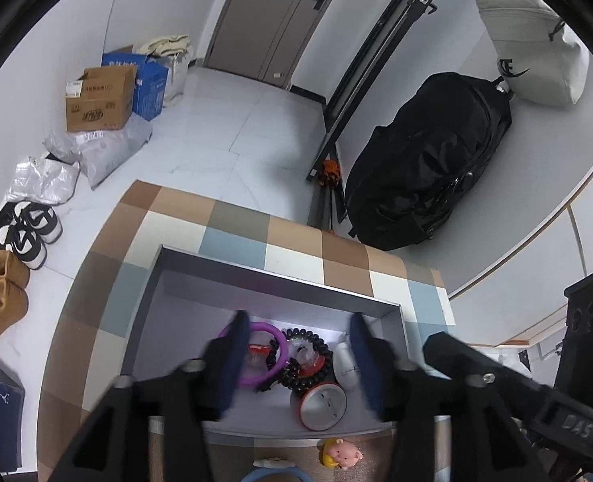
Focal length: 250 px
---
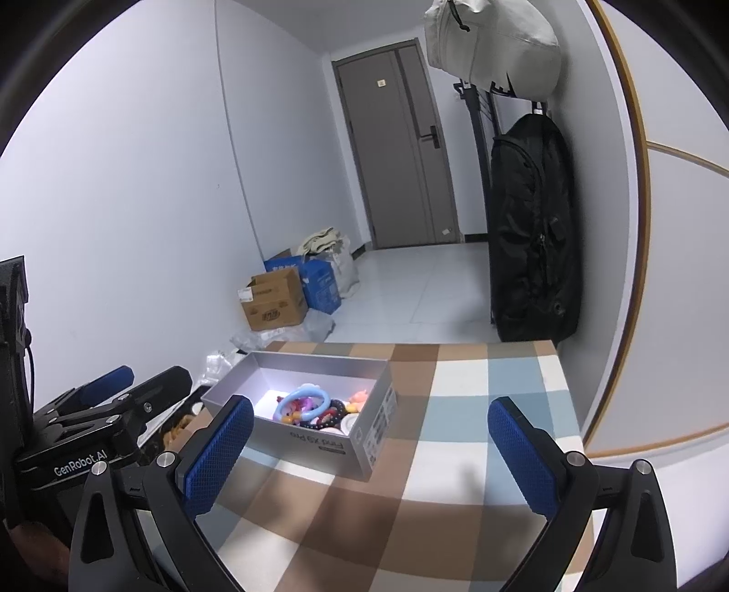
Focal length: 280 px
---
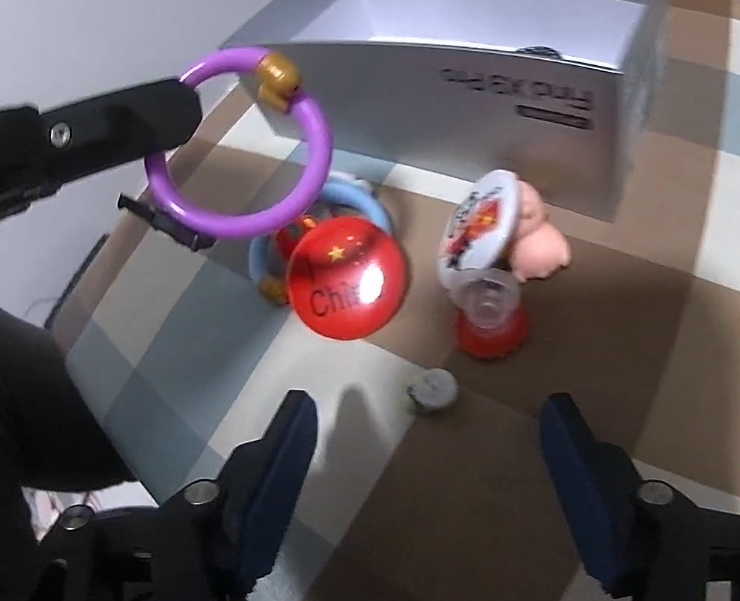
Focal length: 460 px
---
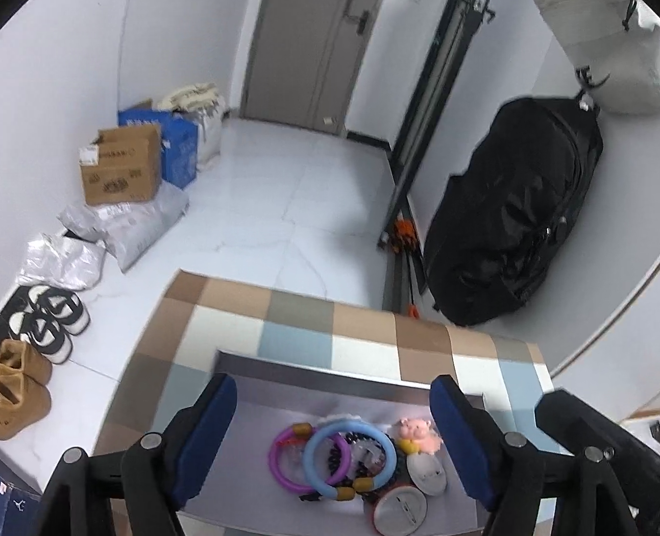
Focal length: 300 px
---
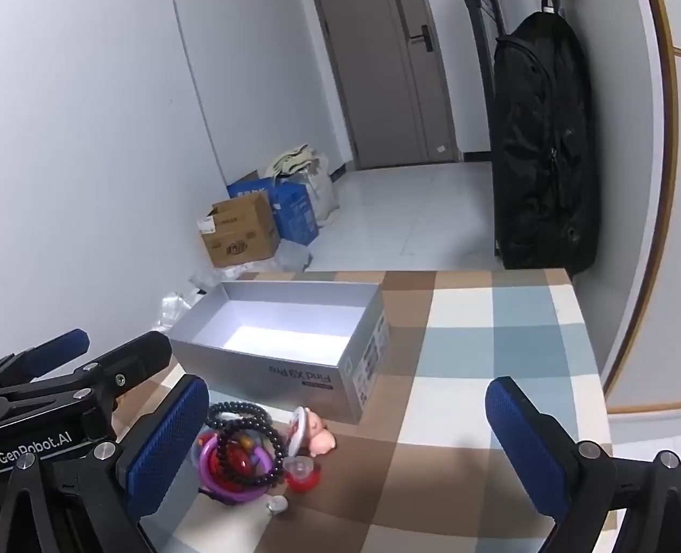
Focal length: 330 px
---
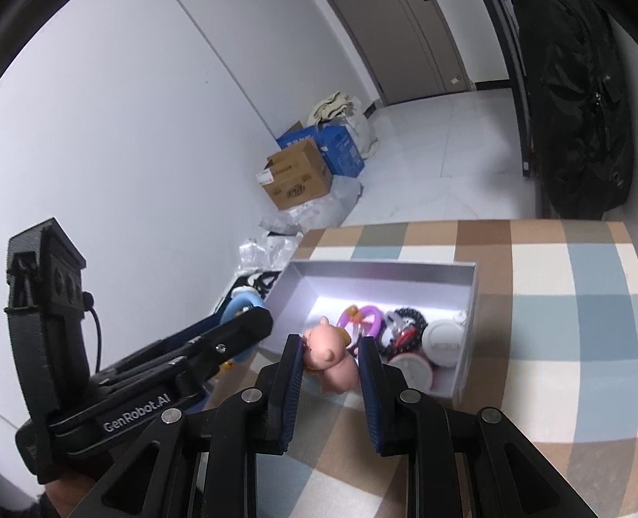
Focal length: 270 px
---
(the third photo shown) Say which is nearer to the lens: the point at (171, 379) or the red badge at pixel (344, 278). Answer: red badge at pixel (344, 278)
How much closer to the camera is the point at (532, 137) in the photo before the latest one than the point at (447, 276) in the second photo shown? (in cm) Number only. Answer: 135.7
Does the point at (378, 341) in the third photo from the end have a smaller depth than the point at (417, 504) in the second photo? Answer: no
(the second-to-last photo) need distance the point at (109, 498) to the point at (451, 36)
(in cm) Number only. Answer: 258.4
